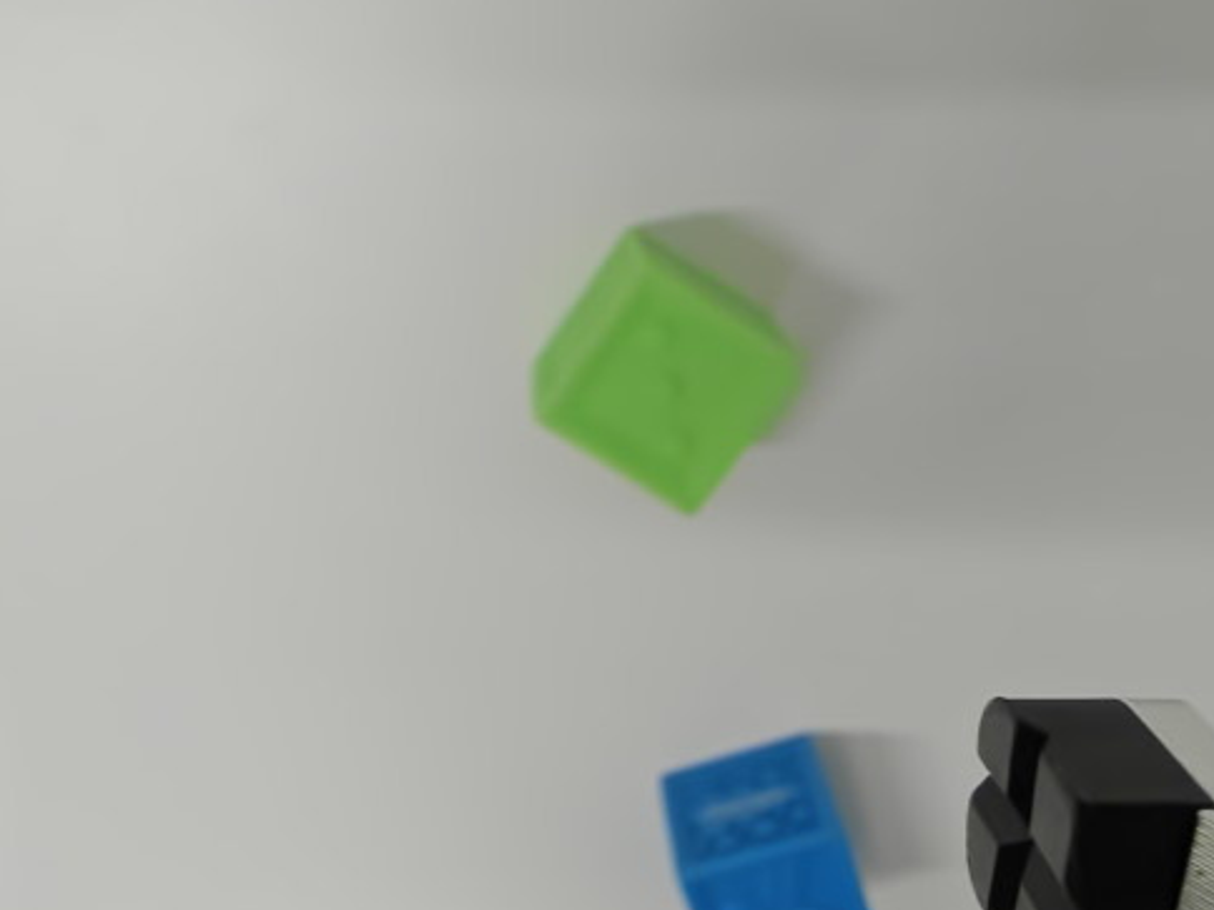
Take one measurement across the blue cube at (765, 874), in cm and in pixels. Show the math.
Real span ~ 5.4 cm
Edges: (685, 898), (854, 848)
Span in pixels = sqrt((854 - 685)**2 + (898 - 848)**2) = 176 px
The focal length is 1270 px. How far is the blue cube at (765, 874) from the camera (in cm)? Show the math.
Distance from the camera = focal length * real span / span in pixels = 1270 * 5.4 / 176 = 39.0 cm
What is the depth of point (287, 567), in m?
0.42
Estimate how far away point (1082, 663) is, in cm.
42.2
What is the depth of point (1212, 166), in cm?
37.5
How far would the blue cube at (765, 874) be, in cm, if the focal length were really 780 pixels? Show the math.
Distance from the camera = focal length * real span / span in pixels = 780 * 5.4 / 176 = 23.9 cm
